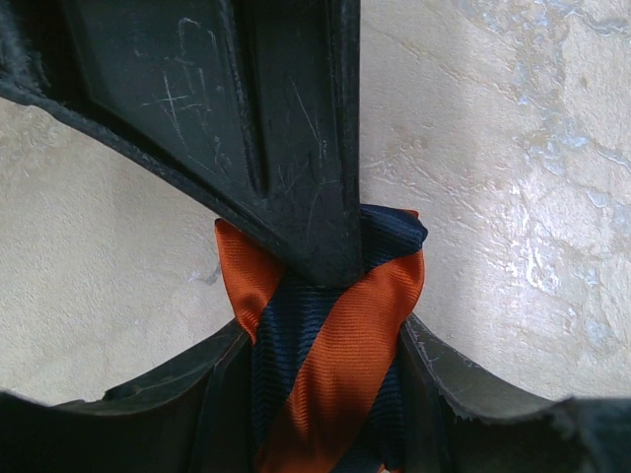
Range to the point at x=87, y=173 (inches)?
Approximately 7.3 inches.
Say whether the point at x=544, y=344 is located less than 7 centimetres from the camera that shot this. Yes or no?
no
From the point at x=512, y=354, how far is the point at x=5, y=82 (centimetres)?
Estimated: 16.8 centimetres.
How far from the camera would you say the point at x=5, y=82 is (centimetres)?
I'd say 8.1 centimetres.
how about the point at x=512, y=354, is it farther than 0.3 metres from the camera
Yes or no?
no
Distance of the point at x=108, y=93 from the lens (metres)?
Approximately 0.091 metres.
